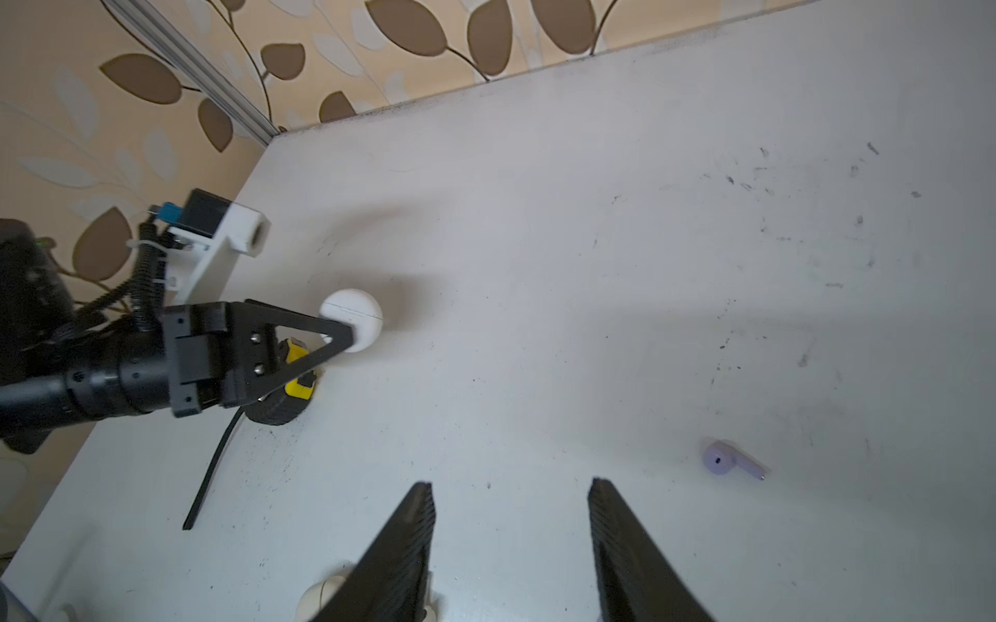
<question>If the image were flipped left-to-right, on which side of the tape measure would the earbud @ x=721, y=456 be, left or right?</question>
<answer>Left.</answer>
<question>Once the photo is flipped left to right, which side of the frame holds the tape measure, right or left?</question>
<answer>Right.</answer>
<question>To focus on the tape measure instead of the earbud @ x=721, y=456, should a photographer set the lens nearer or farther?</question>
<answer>Farther.</answer>
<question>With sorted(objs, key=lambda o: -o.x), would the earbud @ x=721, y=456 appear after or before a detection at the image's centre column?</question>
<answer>Before.</answer>
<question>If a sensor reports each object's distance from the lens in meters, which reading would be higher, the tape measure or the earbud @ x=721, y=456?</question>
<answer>The tape measure.</answer>
